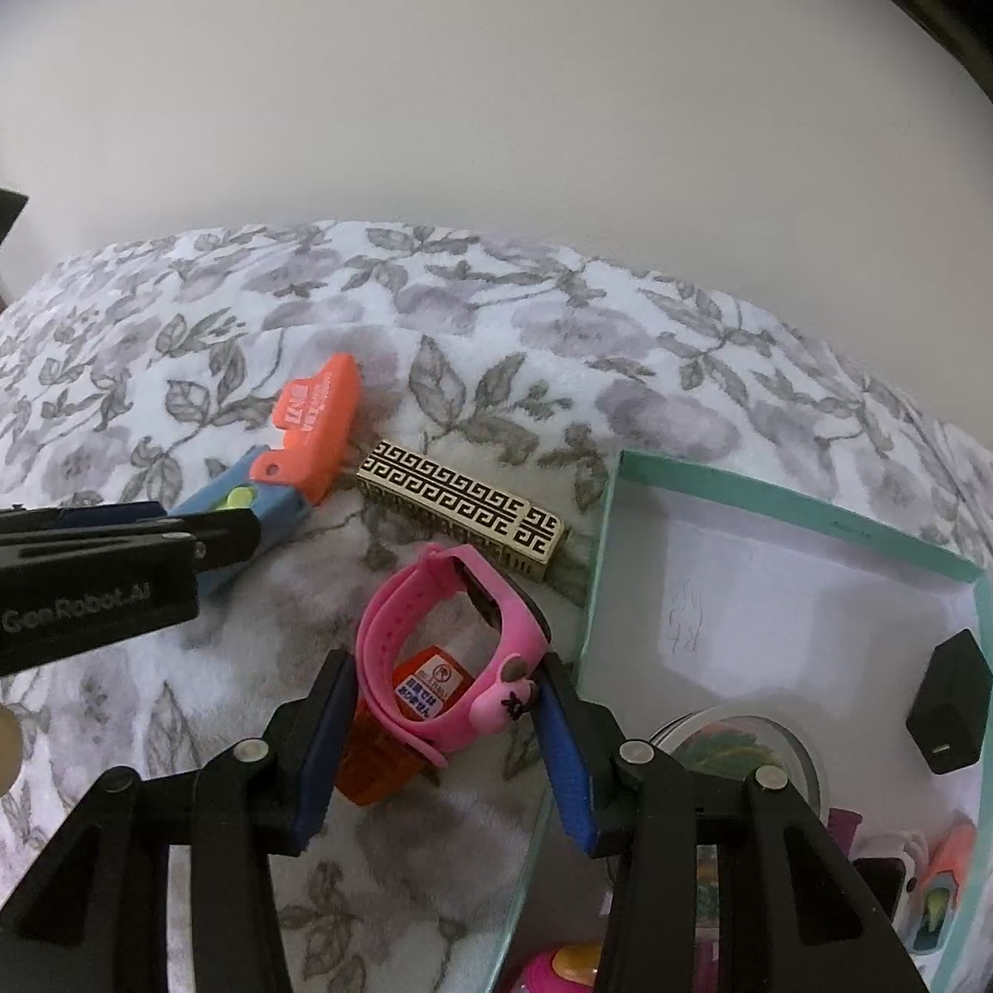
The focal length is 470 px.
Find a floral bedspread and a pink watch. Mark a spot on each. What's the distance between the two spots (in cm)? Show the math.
Floral bedspread: at (143, 363), depth ≈ 25.6 cm
Pink watch: at (495, 701), depth ≈ 9.7 cm
Gap across the image ≈ 26.0 cm
Depth gap = 25.6 - 9.7 = 15.9 cm
Distance = sqrt(gap across the image^2 + depth gap^2) = sqrt(26.0^2 + 15.9^2) = 30.5 cm
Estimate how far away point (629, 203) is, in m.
0.25
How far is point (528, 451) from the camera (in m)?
0.19
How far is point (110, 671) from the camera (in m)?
0.15
